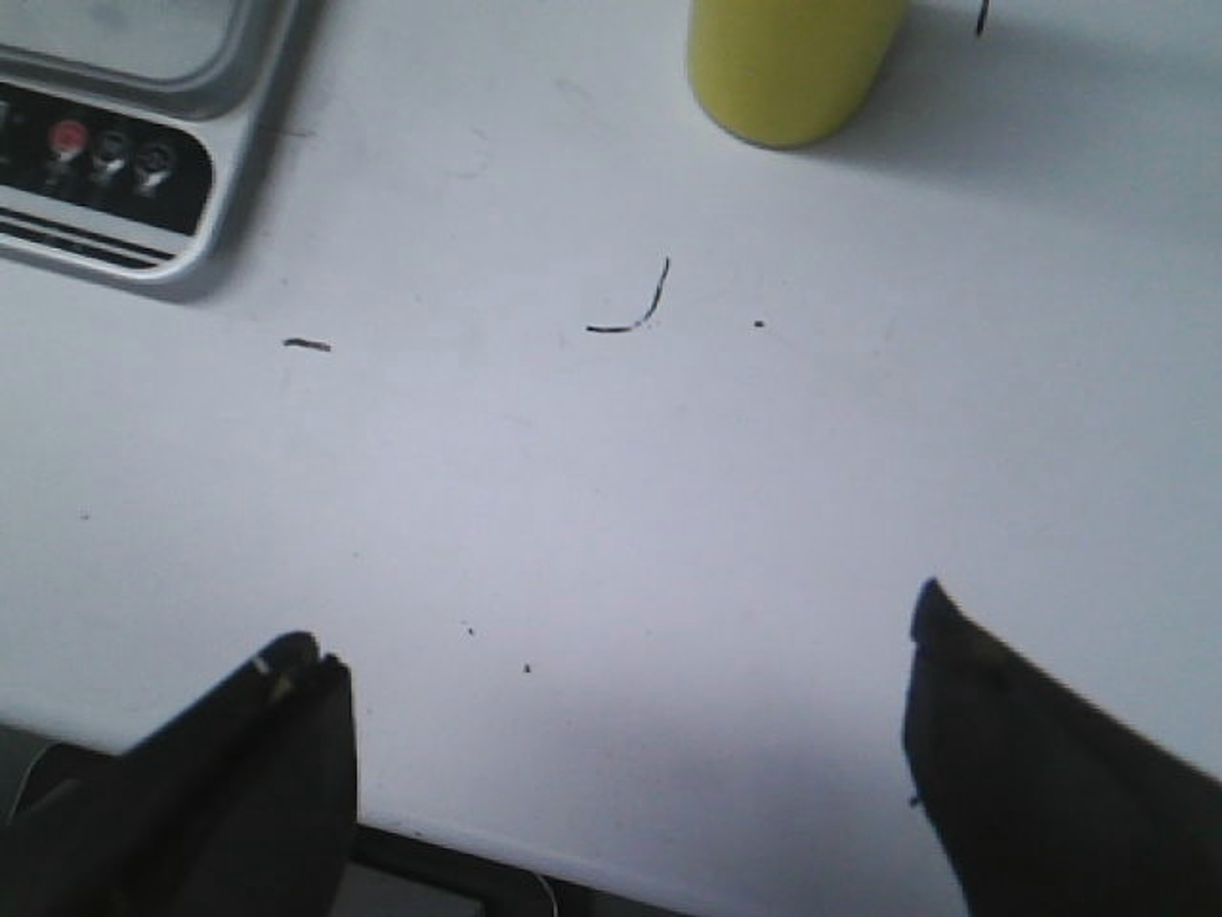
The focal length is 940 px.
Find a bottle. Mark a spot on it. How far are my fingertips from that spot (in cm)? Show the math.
Where the fingertips would meet: pixel (629, 694), depth ≈ 11.7 cm
Bottle: pixel (783, 71), depth ≈ 27.5 cm
Ahead = object depth - fingertip depth = 27.5 - 11.7 = 15.8 cm
Right of the fingertips ≈ 4.9 cm
Down from the fingertips ≈ -13.8 cm
Straight-line distance = √(ahead² + right² + down²) = √(15.8² + 4.9² + (-13.8)²) = 21.5 cm
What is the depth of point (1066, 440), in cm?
30.1
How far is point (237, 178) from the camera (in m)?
0.302
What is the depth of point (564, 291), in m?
0.313
